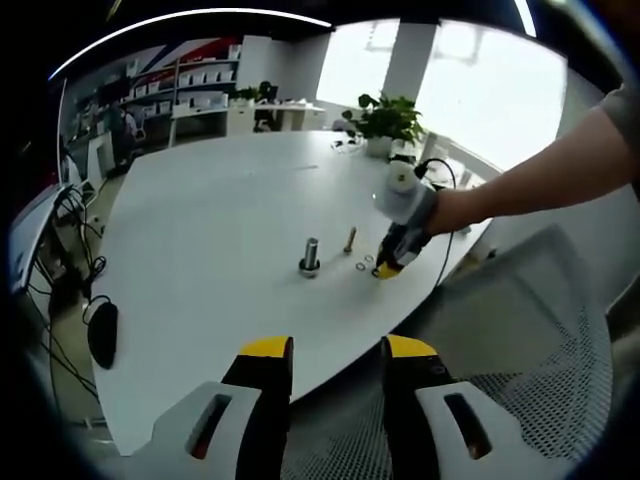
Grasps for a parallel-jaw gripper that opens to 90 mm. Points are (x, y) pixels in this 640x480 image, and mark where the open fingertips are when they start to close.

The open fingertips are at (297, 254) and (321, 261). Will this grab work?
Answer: Yes

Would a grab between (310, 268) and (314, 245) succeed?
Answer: Yes

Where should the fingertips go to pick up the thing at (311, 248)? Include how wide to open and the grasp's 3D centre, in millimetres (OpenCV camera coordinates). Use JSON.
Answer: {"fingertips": [[300, 250], [321, 261]], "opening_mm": 40, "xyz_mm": [-36, 19, 340]}

